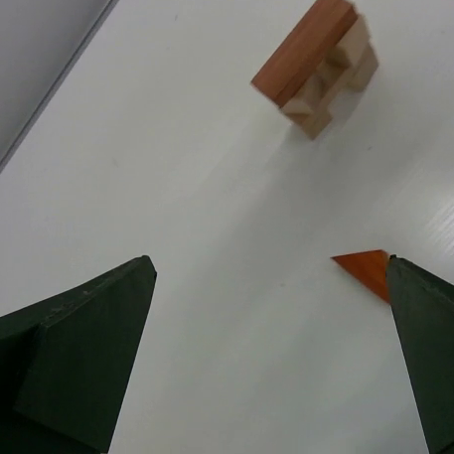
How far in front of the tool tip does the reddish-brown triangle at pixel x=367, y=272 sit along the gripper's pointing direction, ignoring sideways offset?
7.4 centimetres more.
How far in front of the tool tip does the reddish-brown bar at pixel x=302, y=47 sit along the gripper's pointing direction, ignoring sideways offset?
19.6 centimetres more.
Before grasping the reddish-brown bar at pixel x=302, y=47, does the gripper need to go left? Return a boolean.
false
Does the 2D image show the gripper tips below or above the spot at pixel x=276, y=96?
The gripper tips appear below the spot at pixel x=276, y=96 in the 2D image.
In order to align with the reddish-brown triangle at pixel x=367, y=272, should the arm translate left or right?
For the reddish-brown triangle at pixel x=367, y=272, it's right.
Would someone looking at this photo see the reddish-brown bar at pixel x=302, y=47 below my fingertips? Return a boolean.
False.
